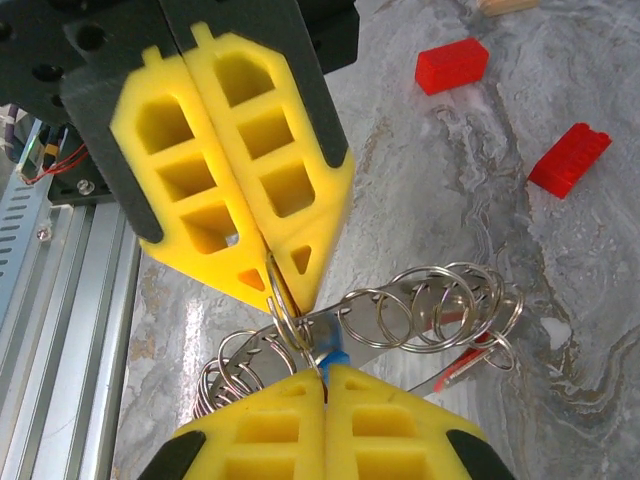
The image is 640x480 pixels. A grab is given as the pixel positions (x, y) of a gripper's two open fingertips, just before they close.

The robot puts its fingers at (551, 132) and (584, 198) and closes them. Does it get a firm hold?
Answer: Yes

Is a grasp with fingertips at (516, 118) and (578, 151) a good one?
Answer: No

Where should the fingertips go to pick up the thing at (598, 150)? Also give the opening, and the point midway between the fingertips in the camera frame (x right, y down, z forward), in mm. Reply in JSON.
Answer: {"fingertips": [[536, 148], [597, 182]], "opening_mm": 54, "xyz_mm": [203, -63, 321]}

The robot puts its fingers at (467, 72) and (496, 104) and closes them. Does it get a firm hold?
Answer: No

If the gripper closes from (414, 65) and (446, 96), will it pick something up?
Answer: Yes

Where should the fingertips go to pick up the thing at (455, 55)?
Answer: [[404, 77], [490, 65]]

